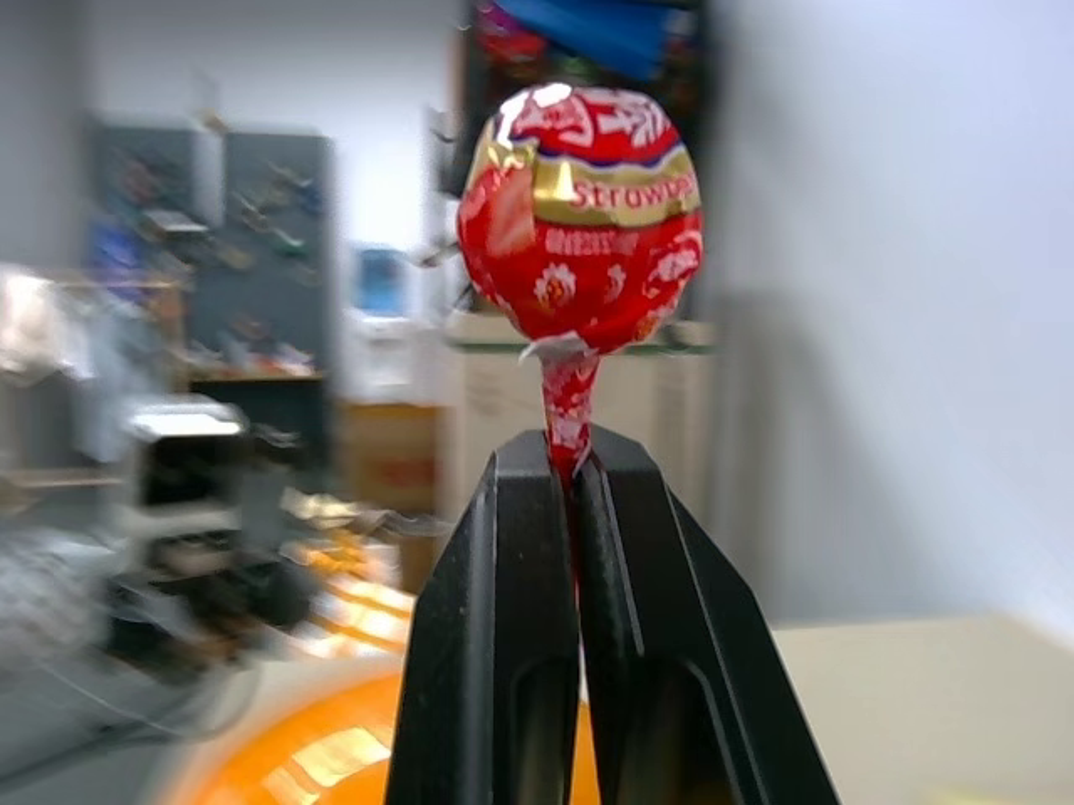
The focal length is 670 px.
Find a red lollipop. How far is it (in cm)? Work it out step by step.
Location: (579, 210)
Endpoints: (499, 307), (700, 218)
Apparent span = √((700 - 499)² + (307 - 218)²) = 220 px
True span ≈ 2.9 cm
Depth = focal length × true span / apparent span = 670 × 2.9 / 220 = 8.8 cm
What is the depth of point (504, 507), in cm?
7.2
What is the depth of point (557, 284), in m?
0.082
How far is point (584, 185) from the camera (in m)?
0.082
